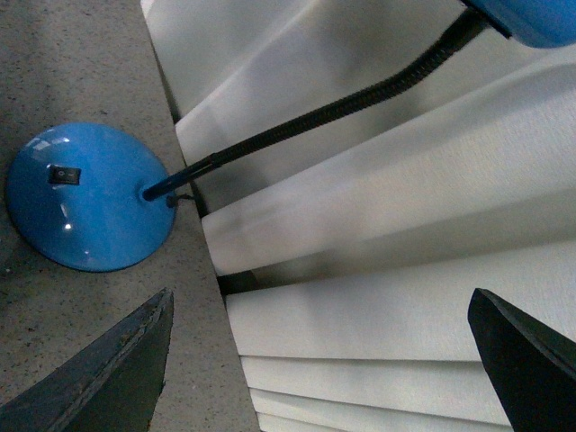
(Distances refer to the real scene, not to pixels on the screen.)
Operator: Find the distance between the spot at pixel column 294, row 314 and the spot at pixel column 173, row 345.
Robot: 12.9 centimeters.
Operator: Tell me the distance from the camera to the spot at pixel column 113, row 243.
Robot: 32.0 centimeters.
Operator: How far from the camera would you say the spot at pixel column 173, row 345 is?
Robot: 35.4 centimeters.
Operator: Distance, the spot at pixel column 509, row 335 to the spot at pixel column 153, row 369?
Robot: 8.6 centimeters.
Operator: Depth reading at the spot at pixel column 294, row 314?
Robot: 32.7 centimeters.
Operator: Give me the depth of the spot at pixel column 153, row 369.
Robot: 8.6 centimeters.
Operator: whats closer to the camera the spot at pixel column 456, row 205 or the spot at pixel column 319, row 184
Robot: The spot at pixel column 456, row 205.
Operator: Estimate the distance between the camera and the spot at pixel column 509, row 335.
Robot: 8.5 centimeters.
